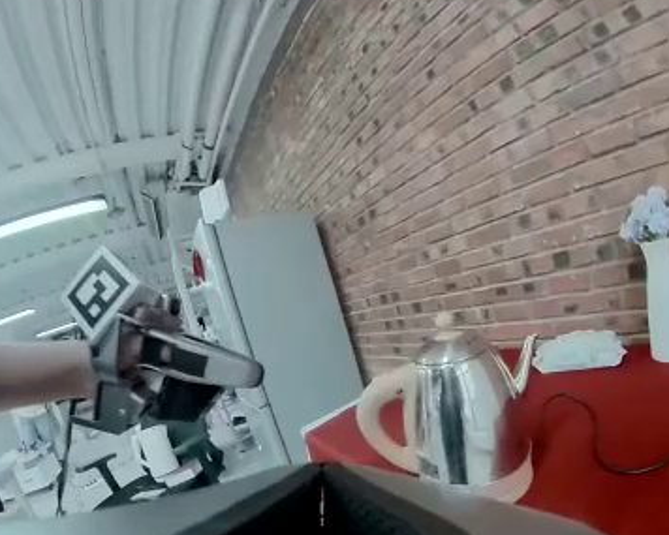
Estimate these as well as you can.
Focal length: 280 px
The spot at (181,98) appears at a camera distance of 209 centimeters.
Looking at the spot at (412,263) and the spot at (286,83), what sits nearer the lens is the spot at (412,263).
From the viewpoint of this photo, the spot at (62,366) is 19 centimeters away.
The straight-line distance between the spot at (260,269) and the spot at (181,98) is 190 centimeters.
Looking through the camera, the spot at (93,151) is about 204 centimeters away.
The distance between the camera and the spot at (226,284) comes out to 116 centimeters.
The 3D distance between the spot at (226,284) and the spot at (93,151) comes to 222 centimeters.
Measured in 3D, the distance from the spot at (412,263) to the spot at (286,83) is 130 centimeters.
